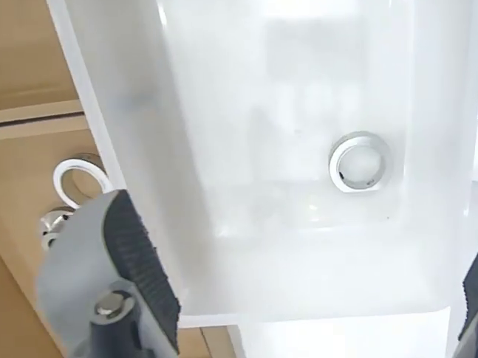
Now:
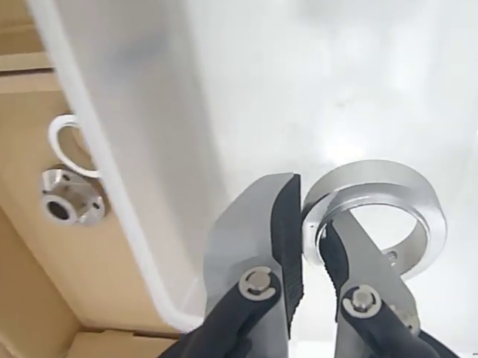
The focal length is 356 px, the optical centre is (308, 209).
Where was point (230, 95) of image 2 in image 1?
[208, 133]
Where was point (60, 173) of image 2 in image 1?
[60, 213]
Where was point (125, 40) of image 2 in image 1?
[129, 90]
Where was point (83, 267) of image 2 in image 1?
hidden
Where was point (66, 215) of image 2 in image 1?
hidden
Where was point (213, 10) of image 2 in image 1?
[192, 69]
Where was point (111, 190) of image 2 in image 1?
hidden
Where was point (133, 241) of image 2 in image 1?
hidden
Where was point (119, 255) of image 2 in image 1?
hidden
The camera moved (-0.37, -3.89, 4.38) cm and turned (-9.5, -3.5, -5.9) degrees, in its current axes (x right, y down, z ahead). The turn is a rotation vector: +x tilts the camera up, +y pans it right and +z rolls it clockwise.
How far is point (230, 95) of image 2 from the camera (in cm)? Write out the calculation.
Match in image 1: (208, 133)
Lens distortion: small
Corrected for the turn = (208, 133) rotated by (9.5, 3.5, 5.9) degrees = (238, 61)
Parallax in y = 61 - 95 = -34 px
Pixels from centre = 61 - 209 = -148 px
Depth = (focal length * move down - pixels from centre * move ahead) / parallax = (356 * (-3.89) - (-148) * 4.38) / (-34) = (-1384.84 - (-648.24)) / (-34) = -736.6 / (-34) = 21.7 cm
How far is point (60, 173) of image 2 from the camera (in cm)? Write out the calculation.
Match in image 1: (60, 213)
Lens distortion: too large to triangulate
Estimated depth ~ 26.8 cm
